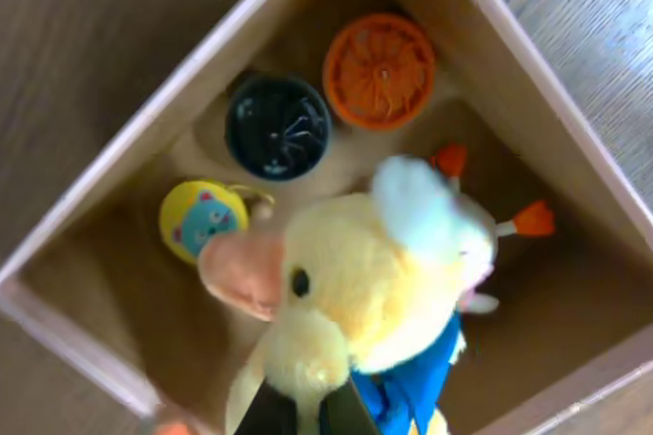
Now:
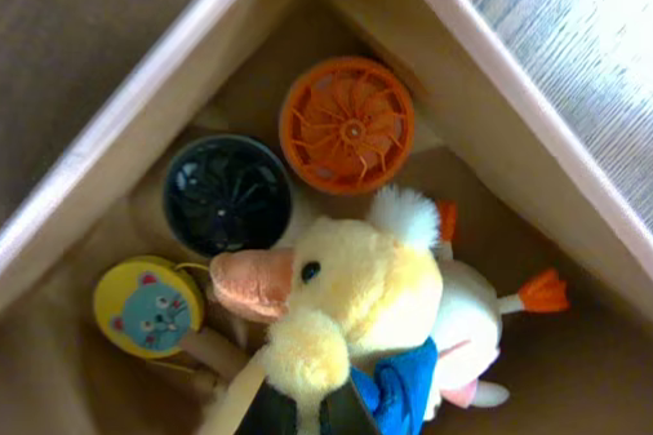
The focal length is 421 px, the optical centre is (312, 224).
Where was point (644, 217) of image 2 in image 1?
[635, 170]
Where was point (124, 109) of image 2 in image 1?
[228, 31]
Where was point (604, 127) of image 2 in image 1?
[604, 86]
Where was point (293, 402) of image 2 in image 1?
on the gripper
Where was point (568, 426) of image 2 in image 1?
[545, 330]
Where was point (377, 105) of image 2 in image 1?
[405, 56]
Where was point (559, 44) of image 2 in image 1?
[568, 10]
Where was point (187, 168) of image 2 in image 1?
[246, 102]
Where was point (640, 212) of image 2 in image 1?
[632, 166]
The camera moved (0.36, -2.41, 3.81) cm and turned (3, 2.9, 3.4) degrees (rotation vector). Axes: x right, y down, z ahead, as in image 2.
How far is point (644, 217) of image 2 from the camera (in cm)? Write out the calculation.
Same point in image 1: (635, 170)
Lens distortion: small
Without the rotation = (635, 170) rotated by (-3, -2.9, -3.4) degrees = (598, 176)
Shift in x = 598 − 644 = -46 px
Pixels from centre = 598 − 312 = 286 px
Depth = (focal length × move right − pixels from centre × move ahead) ÷ shift = (421 × 0.36 − 286 × 3.81) ÷ (-46) = (151.56 − 1089.66) ÷ (-46) = -938.1 ÷ (-46) = 20.4 cm
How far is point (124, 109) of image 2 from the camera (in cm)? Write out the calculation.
Same point in image 1: (228, 31)
Lens distortion: small
Without the rotation = (228, 31) rotated by (-3, -2.9, -3.4) degrees = (197, 61)
Shift in x = 197 − 124 = 73 px
Pixels from centre = 197 − 312 = -115 px
Depth = (focal length × move right − pixels from centre × move ahead) ÷ shift = (421 × 0.36 − (-115) × 3.81) ÷ 73 = (151.56 − (-438.15)) ÷ 73 = 589.71 ÷ 73 = 8.1 cm
